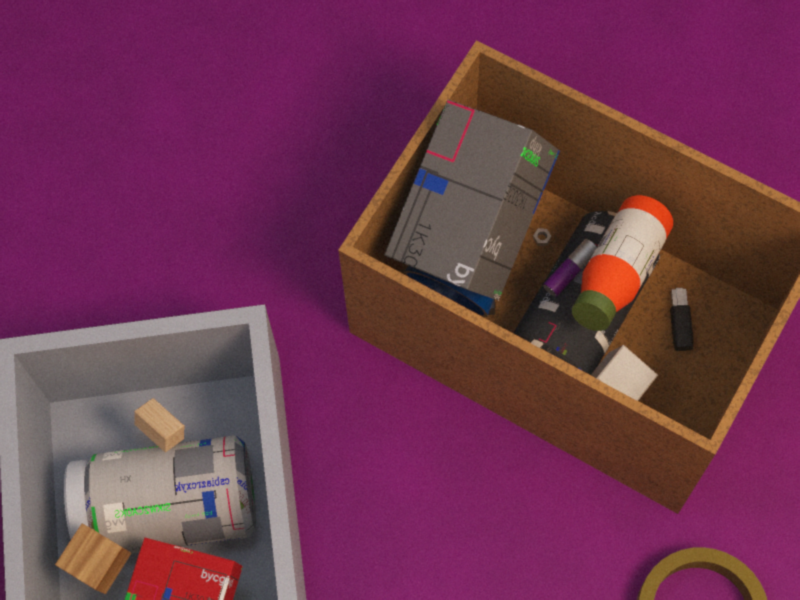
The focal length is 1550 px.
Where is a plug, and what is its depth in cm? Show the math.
Position in the image: (681, 321)
Opposite edges: (678, 288), (684, 350)
Size in pixels = √((684 - 678)² + (350 - 288)²) = 62 px
Actual size ≈ 5.2 cm
Distance from the camera = focal length · actual size / size in pixels = 1550 · 5.2 / 62 = 130.0 cm
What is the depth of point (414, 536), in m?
1.207
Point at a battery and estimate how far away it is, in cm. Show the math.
Position in the image: (570, 268)
Opposite edges: (548, 292), (593, 243)
Size in pixels = √((593 - 548)² + (292 - 243)²) = 67 px
Actual size ≈ 5.3 cm
Distance from the camera = focal length · actual size / size in pixels = 1550 · 5.3 / 67 = 122.6 cm
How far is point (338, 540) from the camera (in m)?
1.207
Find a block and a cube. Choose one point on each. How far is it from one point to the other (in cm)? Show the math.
Block: at (159, 425), depth ≈ 115.4 cm
Cube: at (625, 372), depth ≈ 117.6 cm
Gap across the image ≈ 35.2 cm
Depth gap = 117.6 - 115.4 = 2.2 cm
Straight-line distance = √(gap across the image² + depth gap²) = √(35.2² + 2.2²) = 35.3 cm
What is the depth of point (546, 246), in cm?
129.2
